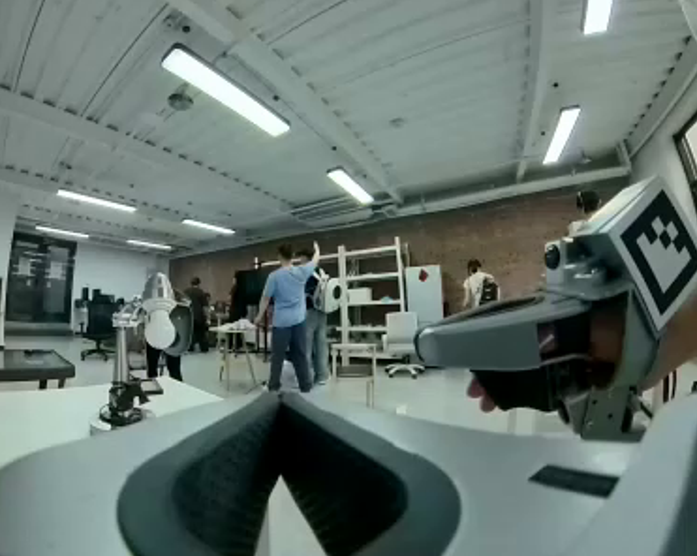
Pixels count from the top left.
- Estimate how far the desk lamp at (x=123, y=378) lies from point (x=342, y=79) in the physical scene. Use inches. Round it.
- 100in.
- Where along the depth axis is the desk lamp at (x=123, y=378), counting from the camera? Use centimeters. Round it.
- 47cm.
